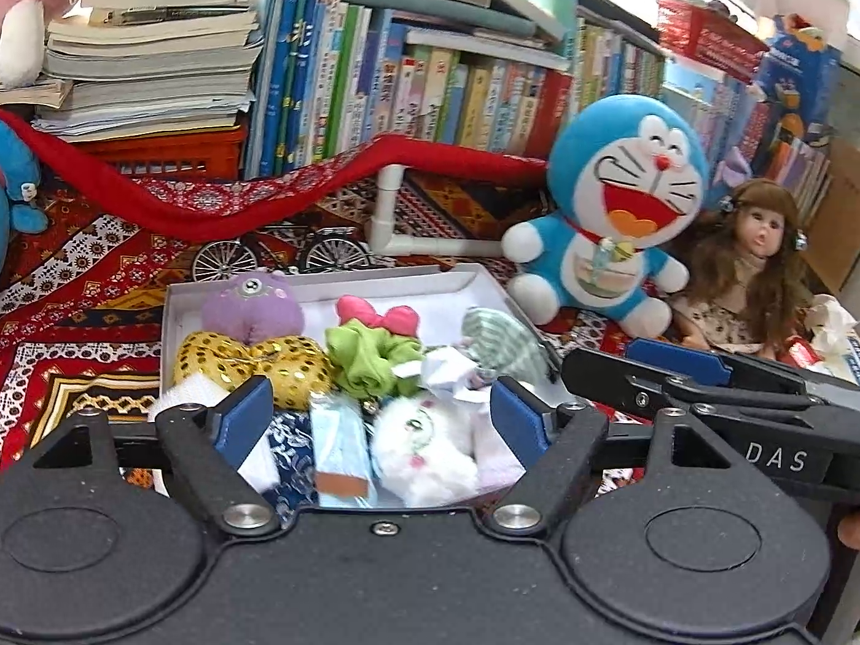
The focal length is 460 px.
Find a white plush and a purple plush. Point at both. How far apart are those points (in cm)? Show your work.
White plush: at (425, 441), depth ≈ 26.8 cm
Purple plush: at (253, 306), depth ≈ 34.8 cm
Offset in the image plane ≈ 14.9 cm
Depth offset = 34.8 - 26.8 = 8.0 cm
Straight-line distance = sqrt(offset in the image plane^2 + depth offset^2) = sqrt(14.9^2 + 8.0^2) = 16.9 cm
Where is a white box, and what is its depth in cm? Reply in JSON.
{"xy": [449, 279], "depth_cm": 45.7}
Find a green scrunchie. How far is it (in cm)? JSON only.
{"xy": [367, 362], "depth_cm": 28.8}
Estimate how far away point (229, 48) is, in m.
0.34
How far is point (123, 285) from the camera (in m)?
0.39
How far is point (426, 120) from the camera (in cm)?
49.6
